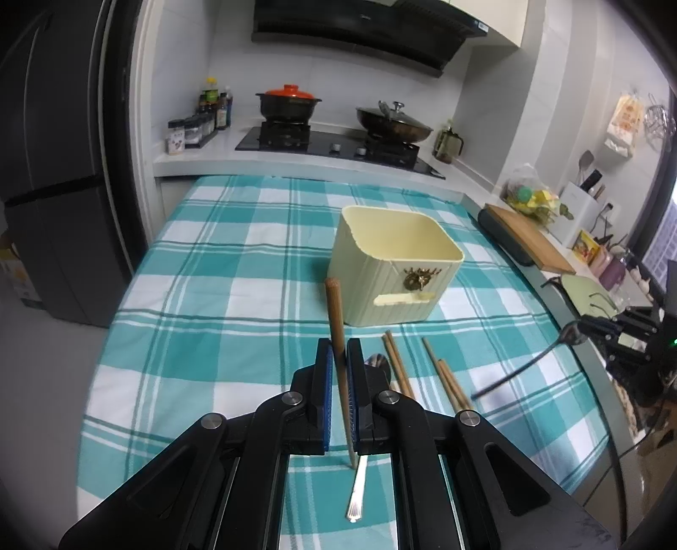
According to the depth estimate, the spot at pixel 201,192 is 572 millimetres from the camera.
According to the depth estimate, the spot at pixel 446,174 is 938 millimetres from the camera.
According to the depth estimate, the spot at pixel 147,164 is 538 millimetres from the camera.
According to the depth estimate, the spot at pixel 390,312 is 356 millimetres from the camera.
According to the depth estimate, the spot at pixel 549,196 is 681 millimetres from the camera.
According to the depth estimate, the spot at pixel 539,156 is 788 millimetres from the camera.
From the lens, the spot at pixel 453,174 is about 973 millimetres away.
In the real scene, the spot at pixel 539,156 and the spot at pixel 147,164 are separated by 1457 millimetres, point to point.
